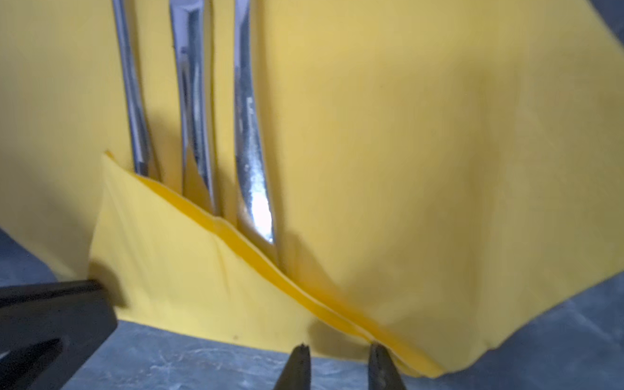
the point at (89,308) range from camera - 12 cm
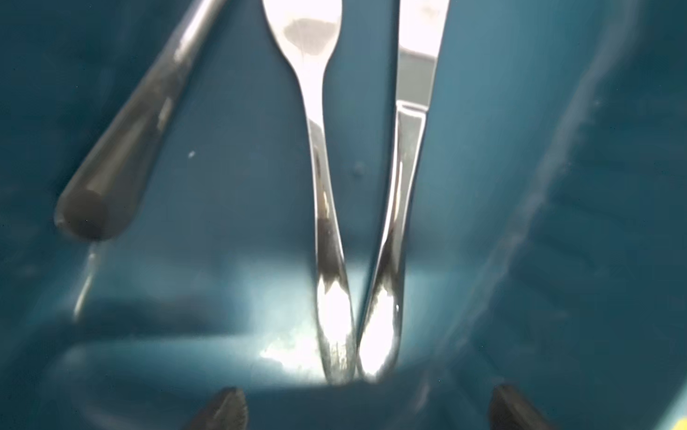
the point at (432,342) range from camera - 13 cm
